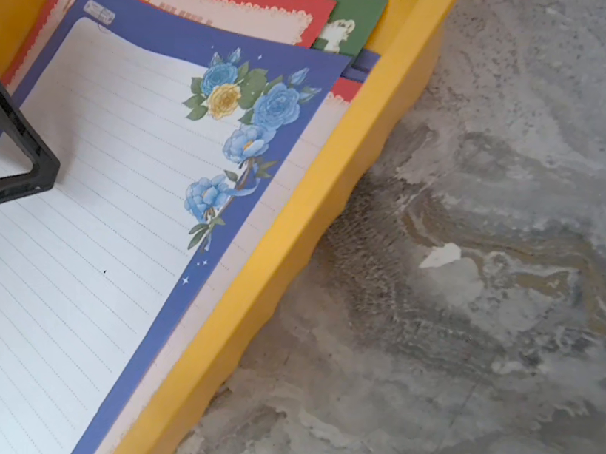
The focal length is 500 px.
what depth is point 106,427 at
Reply in plain English.
Roughly 0.190 m.

Which one is closer up, point 572,401 or point 51,80? Reply in plain English.
Point 572,401 is closer to the camera.

How far back from the lens is point 113,92? Reply in plain English.
Depth: 0.253 m.

What's the depth to point 49,303? Reply in plain English.
Around 0.216 m.

